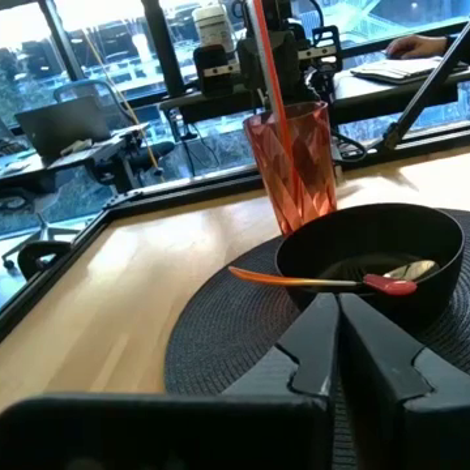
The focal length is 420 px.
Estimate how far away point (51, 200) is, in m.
3.160
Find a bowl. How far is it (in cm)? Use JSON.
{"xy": [362, 240], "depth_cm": 44.1}
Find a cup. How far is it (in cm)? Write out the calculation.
Pixel: (298, 175)
Edge pixels: (262, 178), (330, 154)
Span in the image = √((330 - 262)² + (178 - 154)²) = 72 px
True span ≈ 7.6 cm
Distance from the camera = focal length · true span / span in the image = 420 · 7.6 / 72 = 44.3 cm
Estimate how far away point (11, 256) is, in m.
3.094
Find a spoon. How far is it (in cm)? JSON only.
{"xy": [396, 285], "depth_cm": 29.3}
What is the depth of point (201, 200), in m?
0.758
